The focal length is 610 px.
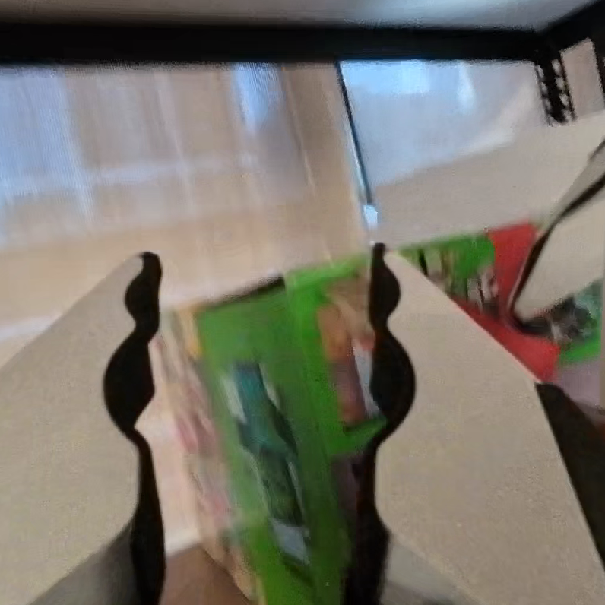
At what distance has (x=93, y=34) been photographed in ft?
2.221

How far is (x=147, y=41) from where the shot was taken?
2.343 ft

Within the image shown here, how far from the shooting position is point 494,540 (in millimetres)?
71

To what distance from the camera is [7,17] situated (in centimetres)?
62.7

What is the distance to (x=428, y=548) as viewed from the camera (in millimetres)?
69

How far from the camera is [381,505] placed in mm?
74

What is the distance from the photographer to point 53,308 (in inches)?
25.20

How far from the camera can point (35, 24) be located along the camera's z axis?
64.1cm
